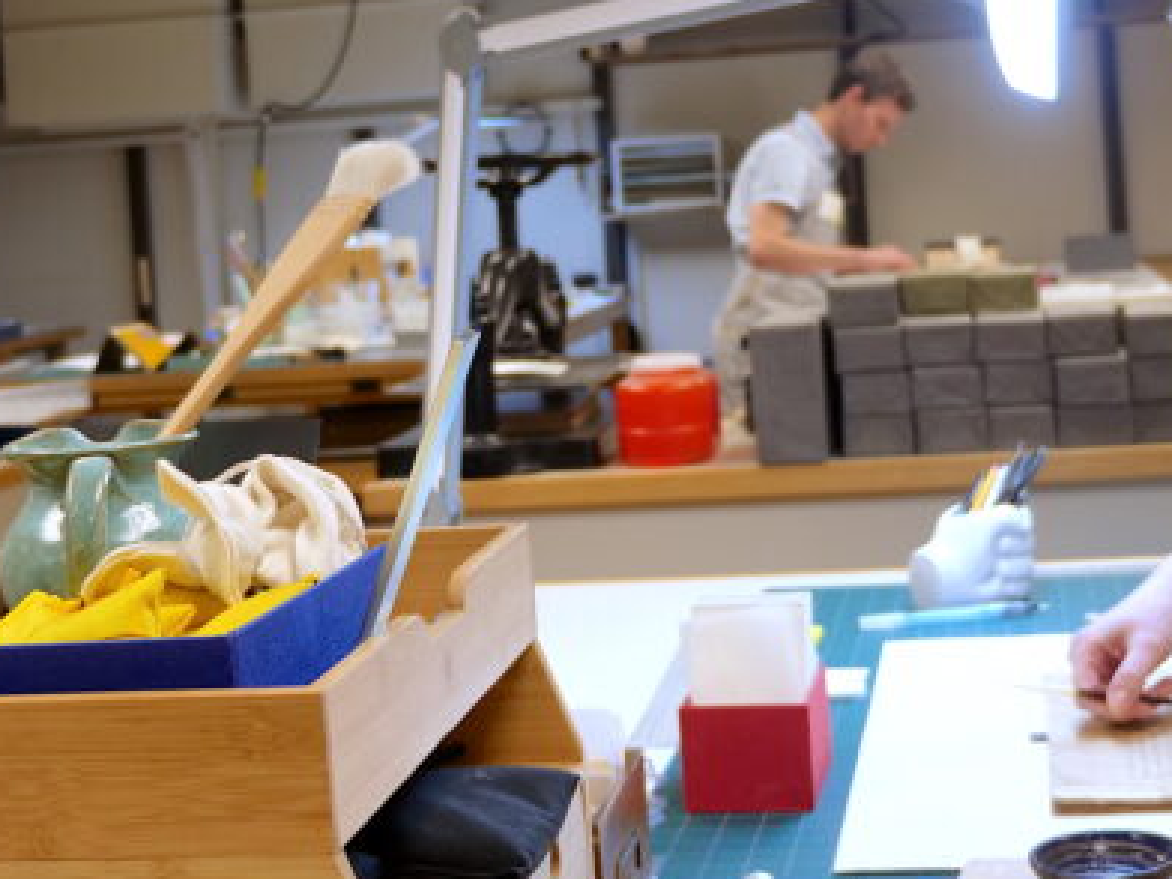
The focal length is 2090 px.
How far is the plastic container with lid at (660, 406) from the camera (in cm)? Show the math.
Edge pixels: (666, 355), (666, 469)
Actual size across the line of sight ~ 22.3 cm
Apparent size = 469 - 355 = 114 px
Depth = focal length * actual size / apparent size = 2090 * 22.3 / 114 = 408.8 cm
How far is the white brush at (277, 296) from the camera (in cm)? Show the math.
Edge pixels: (411, 147), (159, 433)
Actual size across the line of sight ~ 24.4 cm
Apparent size = sqrt((411 - 159)**2 + (433 - 147)**2) = 381 px
Depth = focal length * actual size / apparent size = 2090 * 24.4 / 381 = 133.8 cm
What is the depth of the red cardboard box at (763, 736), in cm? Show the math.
Edge pixels: (678, 740), (831, 740)
Actual size across the line of sight ~ 12.4 cm
Apparent size = 831 - 678 = 153 px
Depth = focal length * actual size / apparent size = 2090 * 12.4 / 153 = 169.4 cm
